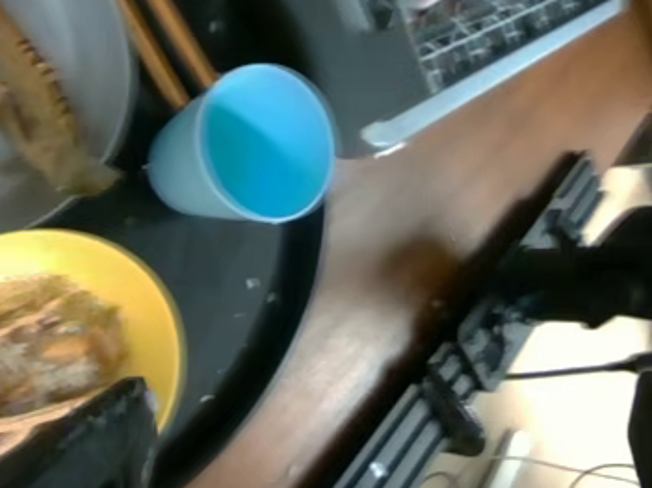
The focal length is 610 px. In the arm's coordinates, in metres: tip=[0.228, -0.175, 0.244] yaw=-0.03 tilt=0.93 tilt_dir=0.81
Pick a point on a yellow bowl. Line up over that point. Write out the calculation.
Yellow bowl: pixel (34, 251)
Spot straight below the gripper: (37, 339)
Offset right in the picture ≈ -0.008 m
Offset up in the picture ≈ 0.039 m
Picture right, in the arm's axes = (cos(yaw), sin(yaw)) = (cos(-0.03), sin(-0.03)) = (1.000, -0.030)
Picture up, in the arm's axes = (-sin(yaw), cos(yaw)) = (0.030, 1.000)
Move = offset right · picture right + offset up · picture up = -0.008 · (1.000, -0.030) + 0.039 · (0.030, 1.000) = (-0.007, 0.039) m
New position = tip + move = (0.228, -0.175) + (-0.007, 0.039) = (0.221, -0.136) m
Length of the move = √((-0.007)² + 0.039²) = 0.040 m
Lined up to begin with (within 0.02 m)? 0.040 ≥ 0.02, so no
